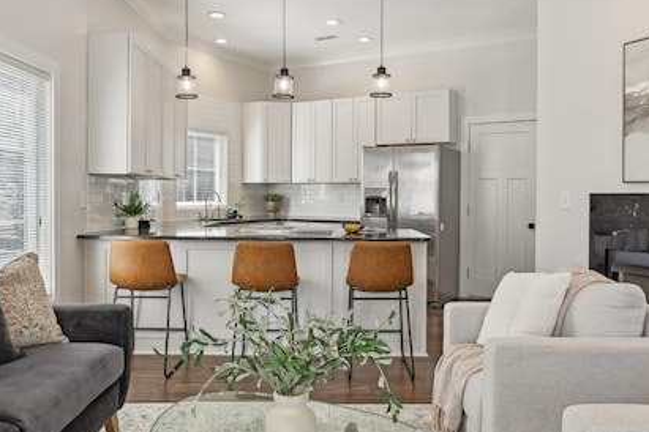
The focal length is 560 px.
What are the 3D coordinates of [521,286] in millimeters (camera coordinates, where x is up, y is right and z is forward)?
(-326, 922, 2640)

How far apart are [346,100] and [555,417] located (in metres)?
5.30

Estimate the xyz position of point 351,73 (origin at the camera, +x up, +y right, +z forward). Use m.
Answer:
(1.87, 0.35, 7.25)

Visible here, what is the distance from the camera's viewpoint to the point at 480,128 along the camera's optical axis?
6343mm

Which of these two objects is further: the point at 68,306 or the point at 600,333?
the point at 68,306

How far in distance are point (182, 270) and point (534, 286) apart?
105 inches

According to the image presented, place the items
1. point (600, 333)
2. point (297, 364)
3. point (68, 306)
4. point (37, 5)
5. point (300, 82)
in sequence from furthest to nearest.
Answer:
point (300, 82)
point (37, 5)
point (68, 306)
point (600, 333)
point (297, 364)

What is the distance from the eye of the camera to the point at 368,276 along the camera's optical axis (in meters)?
3.81

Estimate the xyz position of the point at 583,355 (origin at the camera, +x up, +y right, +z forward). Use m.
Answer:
(-0.49, 0.92, 2.02)

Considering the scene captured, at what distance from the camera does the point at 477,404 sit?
221 centimetres

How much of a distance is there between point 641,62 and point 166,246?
3.29 meters

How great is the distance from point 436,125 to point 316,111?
160 centimetres

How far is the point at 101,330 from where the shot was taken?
2.66 meters

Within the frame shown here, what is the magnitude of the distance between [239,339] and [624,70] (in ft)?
10.7

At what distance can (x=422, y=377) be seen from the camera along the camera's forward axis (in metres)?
3.78

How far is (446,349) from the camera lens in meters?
2.76

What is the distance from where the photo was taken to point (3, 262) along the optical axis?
3.29 metres

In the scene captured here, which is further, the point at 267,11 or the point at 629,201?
the point at 267,11

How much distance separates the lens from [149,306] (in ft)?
14.1

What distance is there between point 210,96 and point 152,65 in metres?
1.93

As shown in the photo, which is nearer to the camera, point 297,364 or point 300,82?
point 297,364

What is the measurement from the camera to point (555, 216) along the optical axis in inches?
163

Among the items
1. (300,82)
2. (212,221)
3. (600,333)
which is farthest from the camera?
(300,82)
